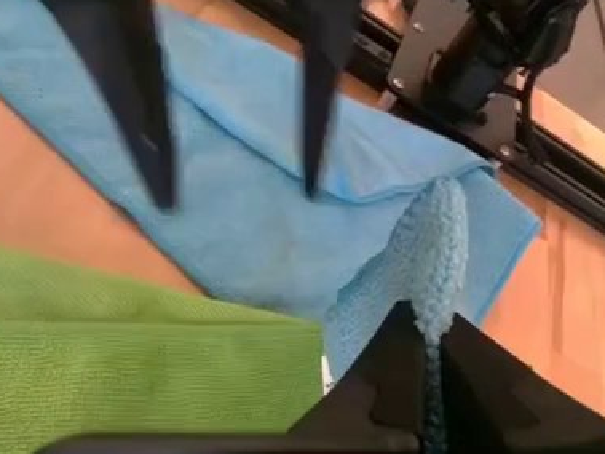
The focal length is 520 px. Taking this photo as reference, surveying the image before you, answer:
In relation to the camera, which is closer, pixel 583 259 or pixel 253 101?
pixel 253 101

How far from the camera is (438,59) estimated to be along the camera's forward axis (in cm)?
42.9

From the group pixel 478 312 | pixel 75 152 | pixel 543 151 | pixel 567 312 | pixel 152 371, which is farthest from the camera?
pixel 543 151

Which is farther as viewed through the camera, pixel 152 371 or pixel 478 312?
pixel 478 312

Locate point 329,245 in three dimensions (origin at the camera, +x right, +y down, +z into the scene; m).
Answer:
(0.017, 0.011, 0.310)

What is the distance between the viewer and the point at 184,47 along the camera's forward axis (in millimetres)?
340

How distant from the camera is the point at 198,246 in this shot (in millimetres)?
274

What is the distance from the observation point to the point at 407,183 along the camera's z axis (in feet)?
1.185

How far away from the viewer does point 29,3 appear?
31.7 cm

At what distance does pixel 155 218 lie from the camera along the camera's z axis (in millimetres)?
272

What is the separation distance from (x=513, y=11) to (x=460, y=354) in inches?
13.46

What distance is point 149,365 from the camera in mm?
225

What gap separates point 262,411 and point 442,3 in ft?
1.344

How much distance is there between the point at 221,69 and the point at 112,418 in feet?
0.719

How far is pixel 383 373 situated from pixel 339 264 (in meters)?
0.234

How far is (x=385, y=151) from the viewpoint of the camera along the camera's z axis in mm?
368

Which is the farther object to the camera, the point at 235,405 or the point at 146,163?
the point at 235,405

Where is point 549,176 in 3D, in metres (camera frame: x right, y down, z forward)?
(0.218, -0.045, 0.441)

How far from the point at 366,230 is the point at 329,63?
18.9 cm

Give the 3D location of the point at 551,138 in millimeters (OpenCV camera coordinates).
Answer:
(234, -84, 470)

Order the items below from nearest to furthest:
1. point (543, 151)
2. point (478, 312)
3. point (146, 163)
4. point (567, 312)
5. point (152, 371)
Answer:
1. point (146, 163)
2. point (152, 371)
3. point (478, 312)
4. point (567, 312)
5. point (543, 151)

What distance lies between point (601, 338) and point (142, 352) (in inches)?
13.20

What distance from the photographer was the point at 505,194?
0.364 meters
